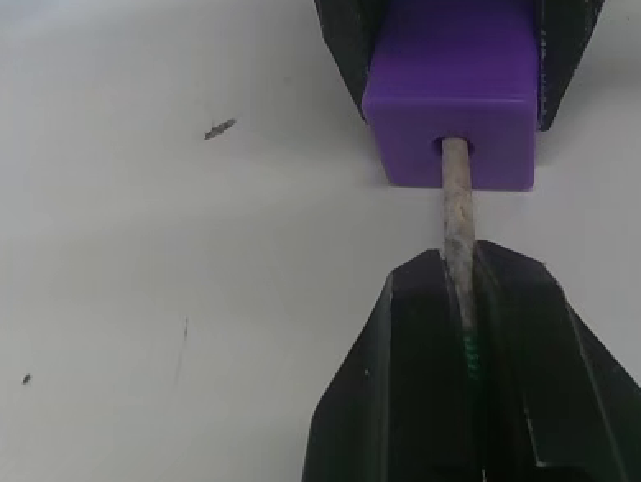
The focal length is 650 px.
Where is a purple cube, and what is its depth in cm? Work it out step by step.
Pixel: (454, 79)
Endpoints: (367, 80), (538, 85)
Size in pixels = sqrt((538 - 367)^2 + (85 - 80)^2) = 171 px
Actual size ≈ 2.8 cm
Depth = focal length * actual size / size in pixels = 650 * 2.8 / 171 = 10.6 cm
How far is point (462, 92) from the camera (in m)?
0.10
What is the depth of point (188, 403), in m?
0.11
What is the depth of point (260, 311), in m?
0.12
